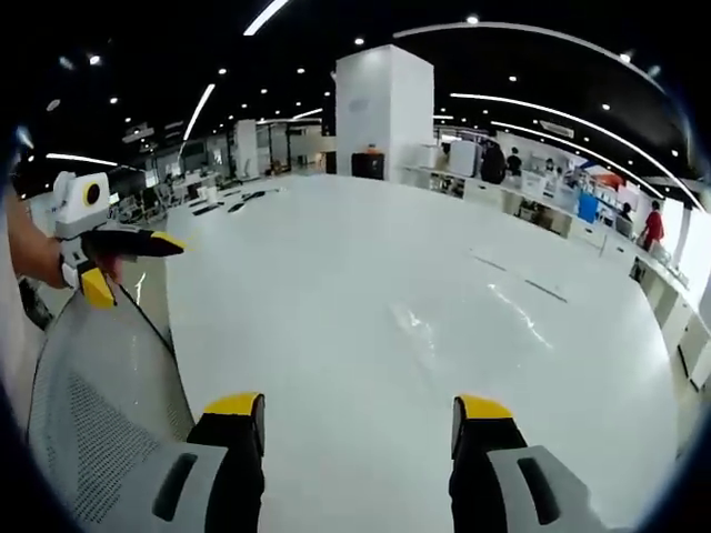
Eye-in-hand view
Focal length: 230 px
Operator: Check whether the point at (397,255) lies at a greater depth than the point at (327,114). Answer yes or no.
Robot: No
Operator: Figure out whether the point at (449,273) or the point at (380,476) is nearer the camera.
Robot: The point at (380,476)
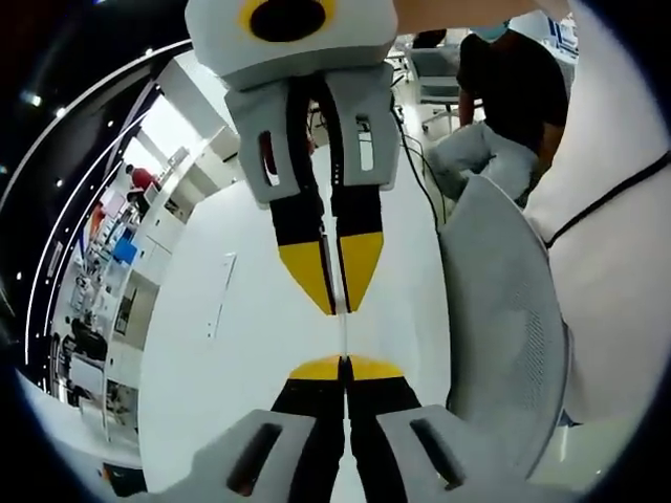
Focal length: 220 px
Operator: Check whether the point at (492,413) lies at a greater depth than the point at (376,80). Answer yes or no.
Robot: Yes
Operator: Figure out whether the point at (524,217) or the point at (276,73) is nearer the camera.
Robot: The point at (276,73)
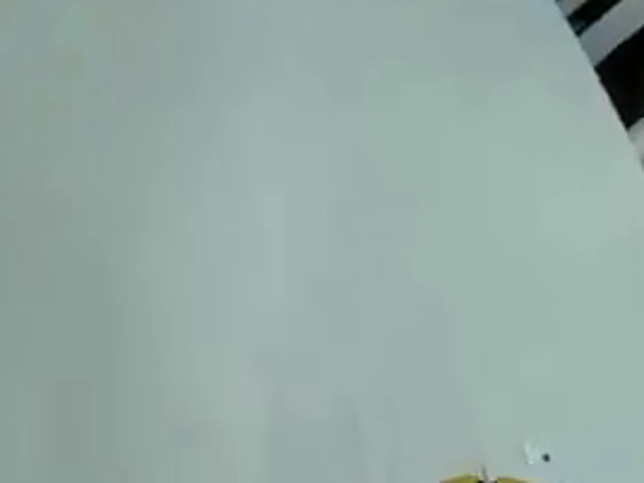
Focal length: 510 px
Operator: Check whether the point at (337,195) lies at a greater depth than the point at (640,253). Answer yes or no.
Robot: No
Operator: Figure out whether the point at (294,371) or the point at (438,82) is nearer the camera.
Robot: The point at (294,371)
